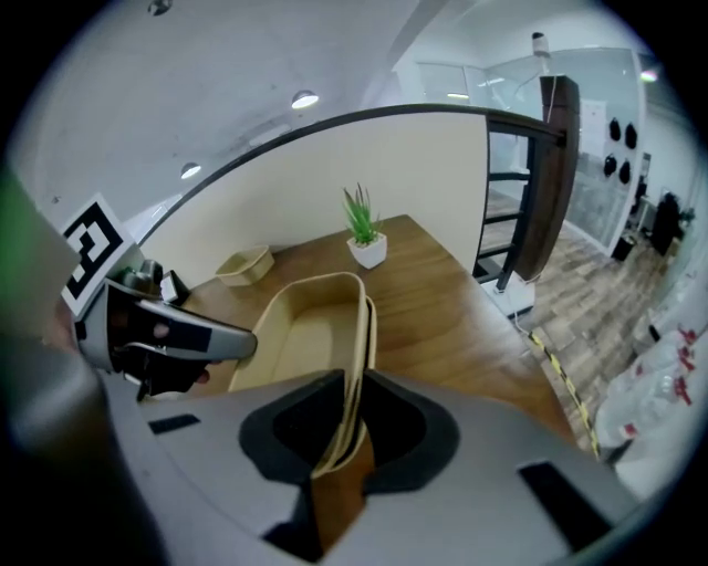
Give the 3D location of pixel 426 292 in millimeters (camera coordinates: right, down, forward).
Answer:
(95, 7, 216)

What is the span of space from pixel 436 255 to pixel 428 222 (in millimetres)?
228

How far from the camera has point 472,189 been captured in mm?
377

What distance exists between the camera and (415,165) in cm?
34.0

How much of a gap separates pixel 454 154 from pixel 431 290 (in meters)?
0.384

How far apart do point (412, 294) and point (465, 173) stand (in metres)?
0.404

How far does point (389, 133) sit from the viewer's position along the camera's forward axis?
29.2cm

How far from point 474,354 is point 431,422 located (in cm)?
13.4

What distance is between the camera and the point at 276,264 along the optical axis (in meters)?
0.397

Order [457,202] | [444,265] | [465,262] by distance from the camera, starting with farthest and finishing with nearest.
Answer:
[465,262], [457,202], [444,265]

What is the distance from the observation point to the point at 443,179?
14.26 inches

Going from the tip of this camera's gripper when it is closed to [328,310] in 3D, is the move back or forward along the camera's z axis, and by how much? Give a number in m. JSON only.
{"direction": "forward", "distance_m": 0.074}

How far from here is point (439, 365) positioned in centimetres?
14.6

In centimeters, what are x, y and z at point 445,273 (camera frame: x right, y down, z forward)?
(13.3, -2.0, 23.1)

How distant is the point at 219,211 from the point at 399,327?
0.517 m

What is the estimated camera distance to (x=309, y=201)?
37.8cm

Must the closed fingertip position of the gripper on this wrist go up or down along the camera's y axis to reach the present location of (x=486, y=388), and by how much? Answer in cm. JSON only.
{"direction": "down", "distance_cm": 4.0}

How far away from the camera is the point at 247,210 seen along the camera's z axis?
36.8cm

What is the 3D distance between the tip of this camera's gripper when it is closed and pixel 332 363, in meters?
0.042

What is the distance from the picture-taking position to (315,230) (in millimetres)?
427

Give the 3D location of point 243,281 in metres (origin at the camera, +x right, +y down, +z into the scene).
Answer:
(-0.262, -0.013, 0.349)

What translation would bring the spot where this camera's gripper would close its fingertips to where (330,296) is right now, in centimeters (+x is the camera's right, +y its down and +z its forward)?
(-2.1, -4.2, 7.2)

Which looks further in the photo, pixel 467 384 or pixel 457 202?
pixel 457 202

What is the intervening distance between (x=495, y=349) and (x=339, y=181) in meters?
0.424

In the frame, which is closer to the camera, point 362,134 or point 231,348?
point 231,348

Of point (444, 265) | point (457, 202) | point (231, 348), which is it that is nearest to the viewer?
point (231, 348)

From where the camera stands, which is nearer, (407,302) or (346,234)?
(407,302)
